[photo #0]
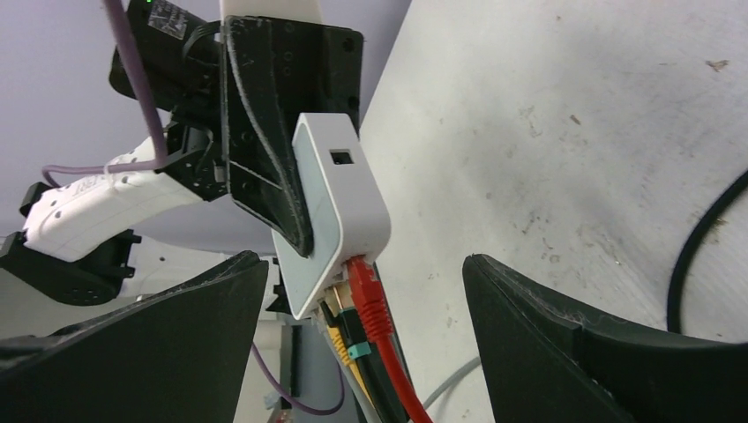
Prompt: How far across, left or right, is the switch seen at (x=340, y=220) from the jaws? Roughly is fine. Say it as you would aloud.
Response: left: one centimetre

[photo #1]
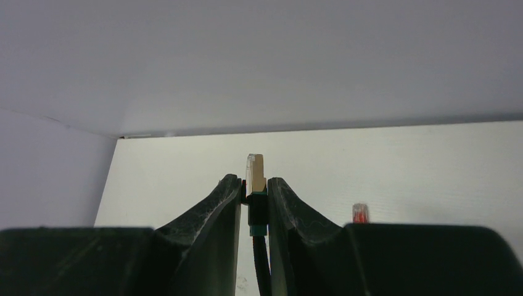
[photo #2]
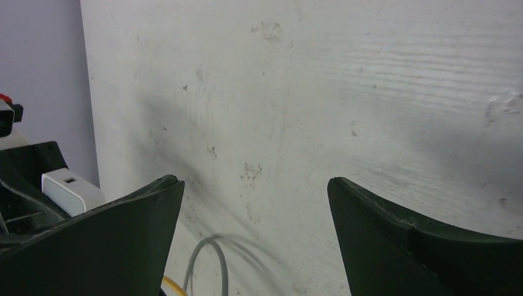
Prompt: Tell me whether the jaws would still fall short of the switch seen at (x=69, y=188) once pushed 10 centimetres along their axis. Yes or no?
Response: no

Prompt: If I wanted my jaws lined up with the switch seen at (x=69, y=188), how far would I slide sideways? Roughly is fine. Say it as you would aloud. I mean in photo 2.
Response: left: nineteen centimetres

